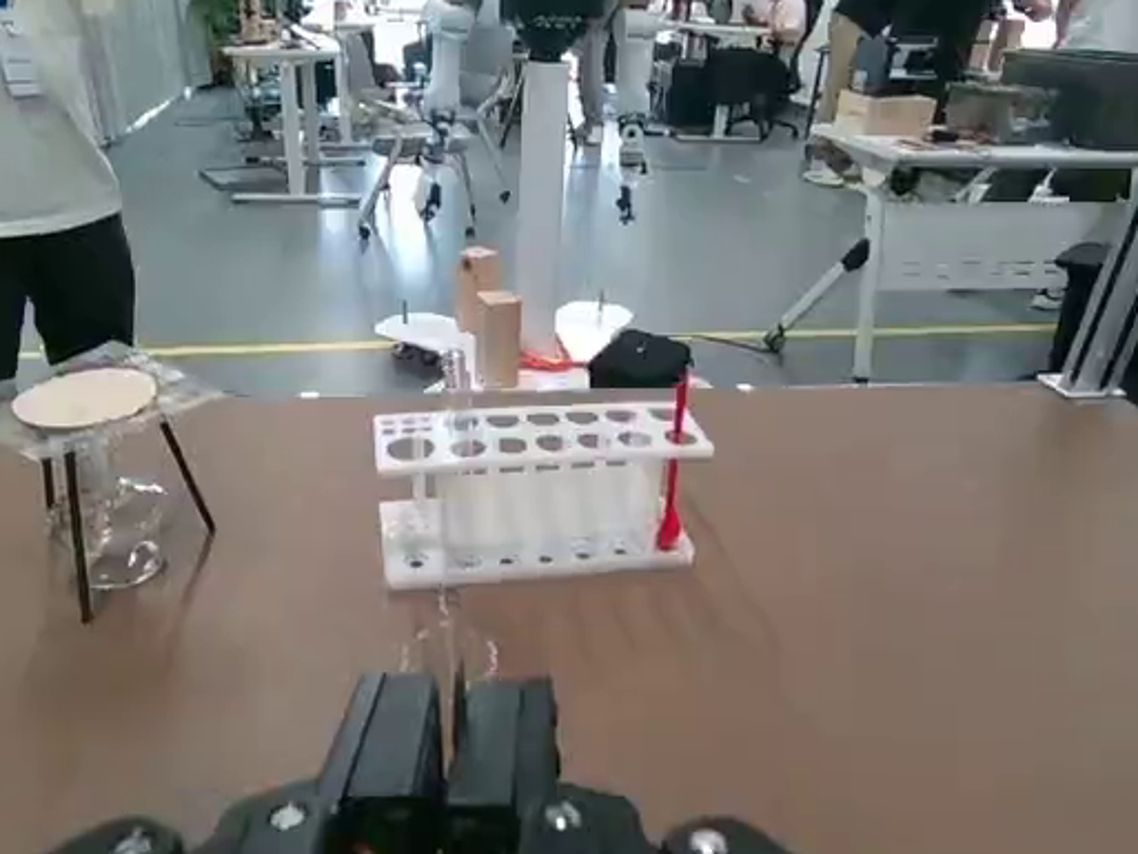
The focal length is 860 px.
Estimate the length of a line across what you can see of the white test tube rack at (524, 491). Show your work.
Actual span ≈ 21.3 cm
Opposite edges: (384, 503), (663, 483)
Apparent span = √((663 − 384)² + (503 − 483)²) = 280 px
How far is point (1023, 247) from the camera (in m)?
2.492
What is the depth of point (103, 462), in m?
0.548
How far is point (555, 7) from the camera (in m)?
2.022
